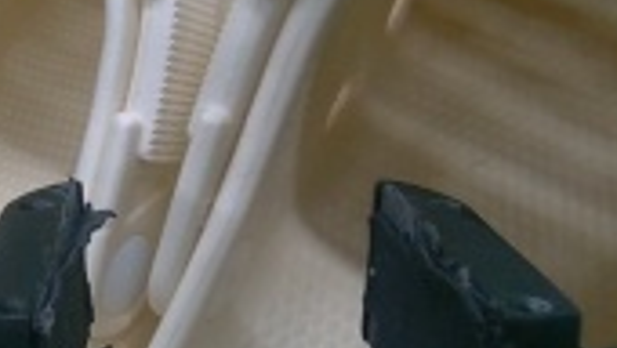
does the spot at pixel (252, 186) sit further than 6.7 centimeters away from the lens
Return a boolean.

True

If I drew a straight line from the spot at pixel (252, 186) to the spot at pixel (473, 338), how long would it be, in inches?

3 inches.

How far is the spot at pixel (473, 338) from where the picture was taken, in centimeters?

7 centimeters.

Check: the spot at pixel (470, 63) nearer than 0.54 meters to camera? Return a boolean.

True

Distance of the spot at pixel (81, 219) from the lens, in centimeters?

9 centimeters.

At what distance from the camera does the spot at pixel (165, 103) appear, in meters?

0.13 meters.

